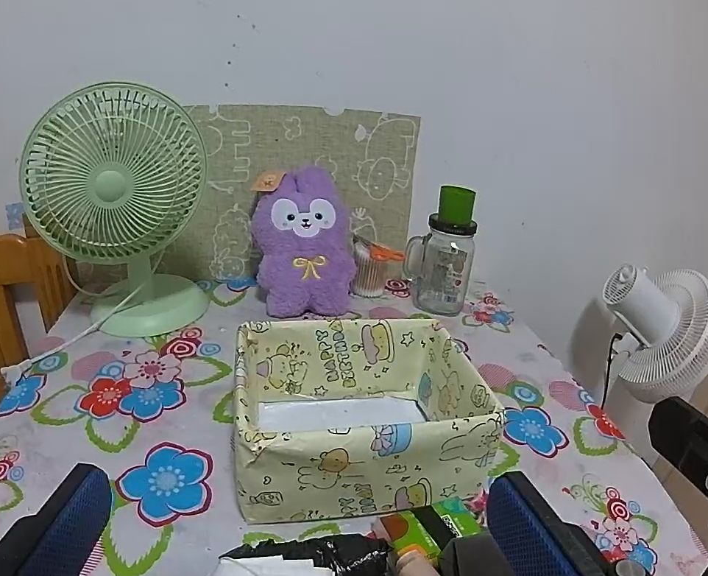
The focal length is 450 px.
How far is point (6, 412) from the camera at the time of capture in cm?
36.7

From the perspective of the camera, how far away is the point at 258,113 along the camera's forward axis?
0.64 m

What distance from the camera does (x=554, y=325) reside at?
92.2 centimetres

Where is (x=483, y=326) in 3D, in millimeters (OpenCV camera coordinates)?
(194, 54, 658)

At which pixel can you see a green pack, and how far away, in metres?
[428,527], 0.297 metres

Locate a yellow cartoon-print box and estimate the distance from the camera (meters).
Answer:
[366,450], 0.283 meters

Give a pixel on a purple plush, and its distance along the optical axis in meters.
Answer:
(303,246), 0.615 meters

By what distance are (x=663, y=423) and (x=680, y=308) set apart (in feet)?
2.69

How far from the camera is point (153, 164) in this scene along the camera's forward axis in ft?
1.43

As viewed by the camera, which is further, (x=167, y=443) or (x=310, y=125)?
(x=310, y=125)

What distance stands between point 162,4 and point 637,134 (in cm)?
91.1

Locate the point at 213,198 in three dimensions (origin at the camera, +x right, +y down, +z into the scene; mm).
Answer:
(-217, -144, 677)

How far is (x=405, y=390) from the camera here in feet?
1.50

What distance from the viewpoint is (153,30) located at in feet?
1.80

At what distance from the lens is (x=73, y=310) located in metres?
0.58

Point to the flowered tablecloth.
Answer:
(160, 487)

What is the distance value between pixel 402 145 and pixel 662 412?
645 mm

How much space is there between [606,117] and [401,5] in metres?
0.45

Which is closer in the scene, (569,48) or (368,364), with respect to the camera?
(368,364)

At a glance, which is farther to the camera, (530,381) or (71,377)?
(530,381)

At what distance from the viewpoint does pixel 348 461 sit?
0.28 meters
